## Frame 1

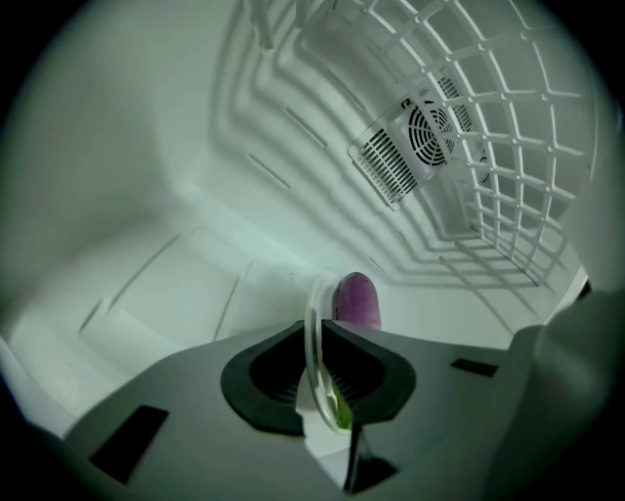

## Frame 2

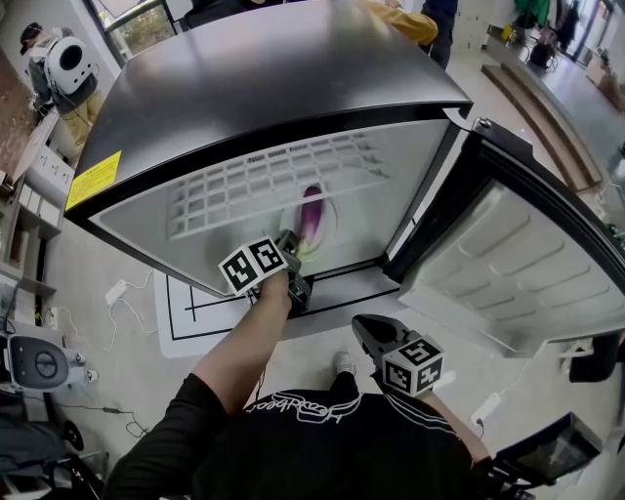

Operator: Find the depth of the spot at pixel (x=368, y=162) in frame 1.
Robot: Roughly 5.9 inches
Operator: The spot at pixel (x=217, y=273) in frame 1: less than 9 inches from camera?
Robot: Yes
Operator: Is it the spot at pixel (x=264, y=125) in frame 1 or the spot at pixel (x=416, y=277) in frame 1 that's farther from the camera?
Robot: The spot at pixel (x=416, y=277) in frame 1
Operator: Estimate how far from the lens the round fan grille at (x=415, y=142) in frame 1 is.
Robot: Roughly 5.0 inches
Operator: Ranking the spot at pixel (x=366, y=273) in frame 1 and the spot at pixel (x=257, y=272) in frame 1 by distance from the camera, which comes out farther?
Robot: The spot at pixel (x=366, y=273) in frame 1
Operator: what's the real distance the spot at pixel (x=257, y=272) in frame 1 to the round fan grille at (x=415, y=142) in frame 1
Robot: Roughly 9.1 inches
